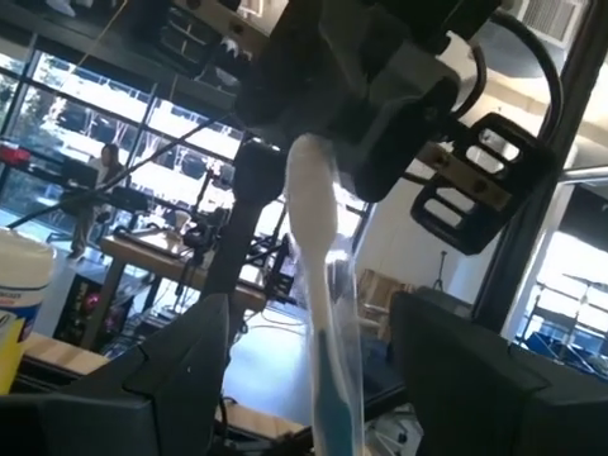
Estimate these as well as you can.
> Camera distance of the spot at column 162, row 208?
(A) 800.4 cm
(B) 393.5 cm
(B)
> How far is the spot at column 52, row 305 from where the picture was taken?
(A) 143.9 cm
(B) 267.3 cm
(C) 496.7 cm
(B)
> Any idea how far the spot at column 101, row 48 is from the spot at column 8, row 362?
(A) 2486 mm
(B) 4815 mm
(B)
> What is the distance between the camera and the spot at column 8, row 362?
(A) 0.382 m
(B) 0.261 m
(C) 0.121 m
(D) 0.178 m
(A)
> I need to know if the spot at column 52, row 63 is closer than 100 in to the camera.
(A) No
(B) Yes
(A)
